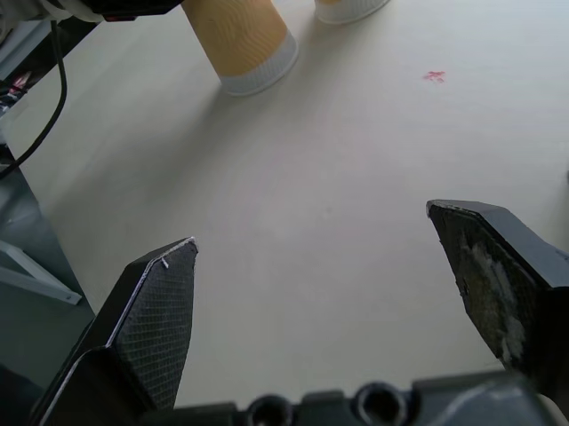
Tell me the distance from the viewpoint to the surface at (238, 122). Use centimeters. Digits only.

27.6

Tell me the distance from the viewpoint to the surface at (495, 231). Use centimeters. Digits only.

7.0

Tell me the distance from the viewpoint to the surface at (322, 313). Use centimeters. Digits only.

17.4

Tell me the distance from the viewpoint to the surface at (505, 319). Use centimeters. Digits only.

6.8

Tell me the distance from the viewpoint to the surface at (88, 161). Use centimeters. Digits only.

33.1

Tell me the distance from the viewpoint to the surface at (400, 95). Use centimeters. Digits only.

22.9

